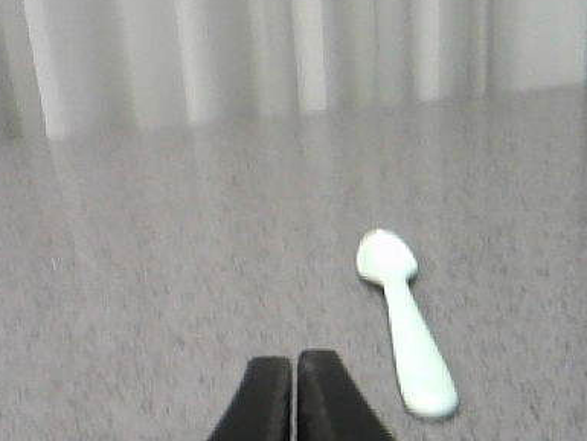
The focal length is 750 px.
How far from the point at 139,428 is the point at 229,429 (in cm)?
23.8

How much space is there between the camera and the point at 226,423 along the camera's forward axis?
93 millimetres

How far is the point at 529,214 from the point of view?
1.612 ft

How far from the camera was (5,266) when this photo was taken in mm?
480

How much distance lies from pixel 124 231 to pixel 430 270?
0.714 feet

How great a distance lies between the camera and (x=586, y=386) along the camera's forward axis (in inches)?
12.48

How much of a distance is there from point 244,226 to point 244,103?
344 millimetres

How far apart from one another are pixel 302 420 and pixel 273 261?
0.356 metres

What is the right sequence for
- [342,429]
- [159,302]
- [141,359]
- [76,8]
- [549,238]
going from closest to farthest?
[342,429]
[141,359]
[159,302]
[549,238]
[76,8]

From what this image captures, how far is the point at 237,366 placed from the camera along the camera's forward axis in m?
0.352

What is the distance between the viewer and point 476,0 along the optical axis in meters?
0.809

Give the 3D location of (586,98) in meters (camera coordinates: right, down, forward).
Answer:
(0.288, -0.120, 0.746)

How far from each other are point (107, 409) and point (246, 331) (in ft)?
0.267

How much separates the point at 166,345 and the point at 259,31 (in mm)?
510

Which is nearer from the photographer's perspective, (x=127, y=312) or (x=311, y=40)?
(x=127, y=312)

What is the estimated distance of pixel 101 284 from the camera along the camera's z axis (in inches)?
17.52

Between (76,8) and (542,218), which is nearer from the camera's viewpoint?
(542,218)

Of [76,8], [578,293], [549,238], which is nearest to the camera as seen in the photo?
[578,293]

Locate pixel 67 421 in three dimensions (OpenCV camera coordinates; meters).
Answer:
(-0.096, 0.086, 0.323)

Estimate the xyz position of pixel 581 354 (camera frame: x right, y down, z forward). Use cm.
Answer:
(12.9, 6.0, 33.9)

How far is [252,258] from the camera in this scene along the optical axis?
18.16 inches

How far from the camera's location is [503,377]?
0.328 meters

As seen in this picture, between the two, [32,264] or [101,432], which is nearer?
[101,432]
